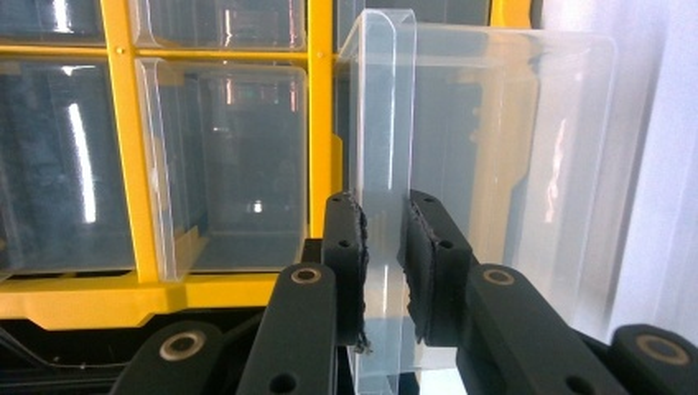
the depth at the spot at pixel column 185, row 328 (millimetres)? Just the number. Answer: 60
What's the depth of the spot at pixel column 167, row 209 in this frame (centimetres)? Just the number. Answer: 18.5
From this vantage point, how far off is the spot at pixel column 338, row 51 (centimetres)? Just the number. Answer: 17.8
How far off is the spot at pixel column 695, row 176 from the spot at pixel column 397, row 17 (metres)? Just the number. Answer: 0.110
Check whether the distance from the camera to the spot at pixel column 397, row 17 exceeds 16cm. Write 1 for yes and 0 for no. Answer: 0
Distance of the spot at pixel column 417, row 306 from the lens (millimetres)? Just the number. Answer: 83
